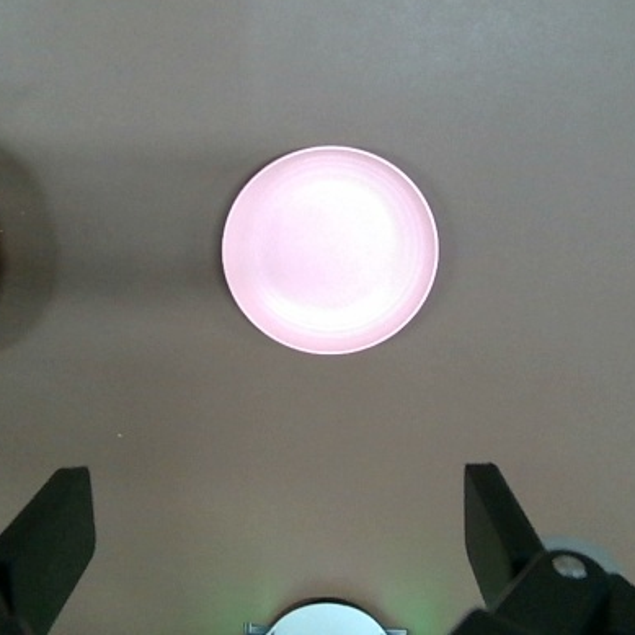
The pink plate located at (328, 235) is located 42.2 cm from the end effector's fingertips.
